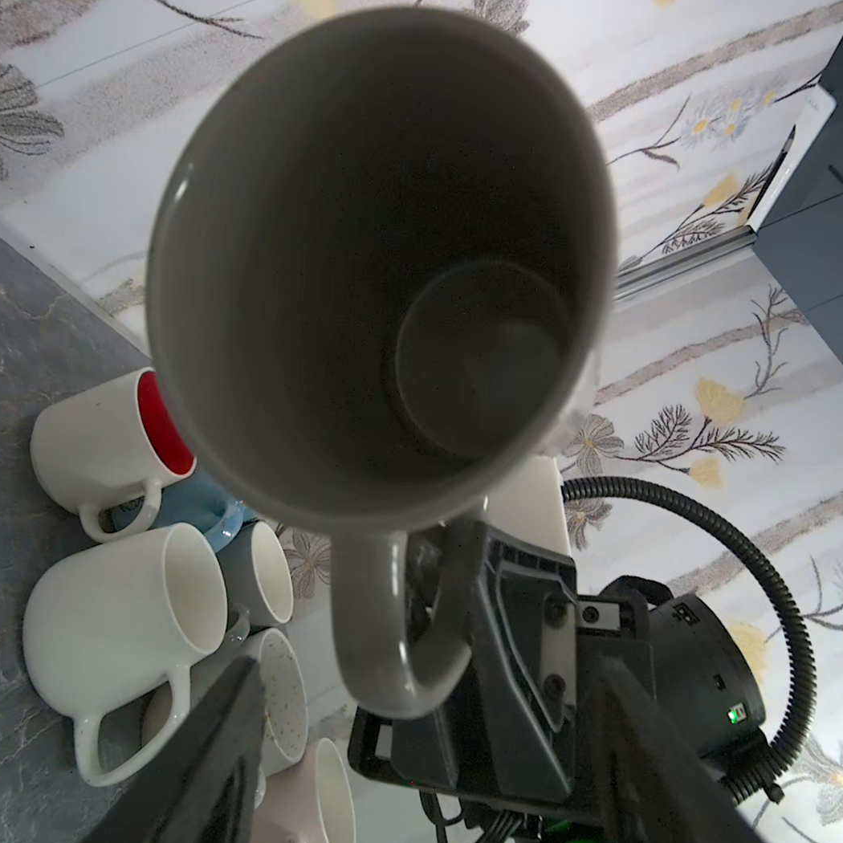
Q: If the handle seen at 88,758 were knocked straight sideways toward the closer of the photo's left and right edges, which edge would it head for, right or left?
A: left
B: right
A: A
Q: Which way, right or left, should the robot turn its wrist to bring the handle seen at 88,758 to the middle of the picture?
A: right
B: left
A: B
